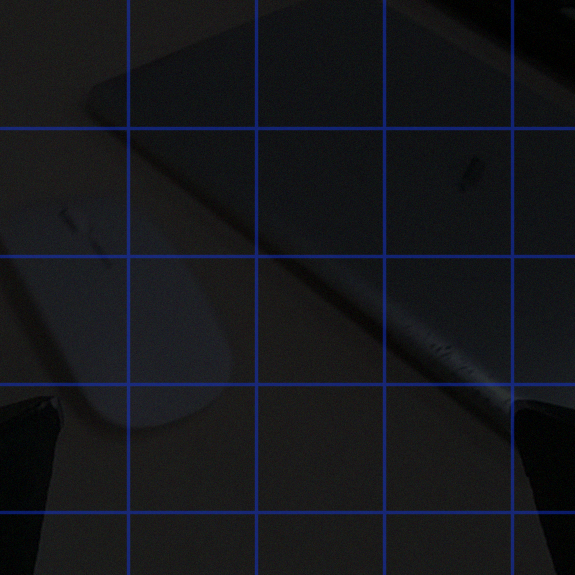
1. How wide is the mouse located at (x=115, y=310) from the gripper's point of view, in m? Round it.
0.05 metres
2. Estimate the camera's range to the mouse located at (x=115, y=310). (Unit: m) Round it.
0.21 metres
